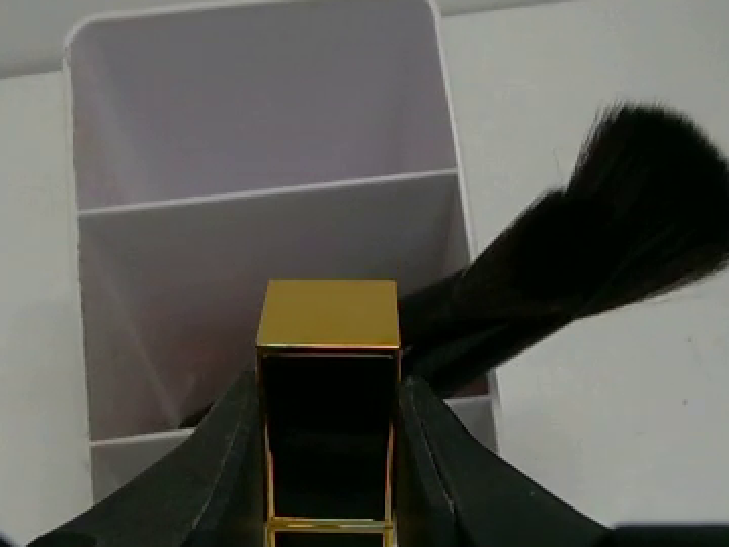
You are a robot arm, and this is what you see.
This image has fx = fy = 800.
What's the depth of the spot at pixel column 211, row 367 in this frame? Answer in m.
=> Approximately 0.245 meters
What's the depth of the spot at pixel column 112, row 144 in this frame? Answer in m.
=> Approximately 0.217 meters
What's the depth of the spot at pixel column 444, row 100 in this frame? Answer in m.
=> Approximately 0.204 meters
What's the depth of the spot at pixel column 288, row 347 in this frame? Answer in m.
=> Approximately 0.125 meters
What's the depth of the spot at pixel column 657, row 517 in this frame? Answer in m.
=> Approximately 0.257 meters
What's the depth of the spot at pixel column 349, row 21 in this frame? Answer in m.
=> Approximately 0.211 meters
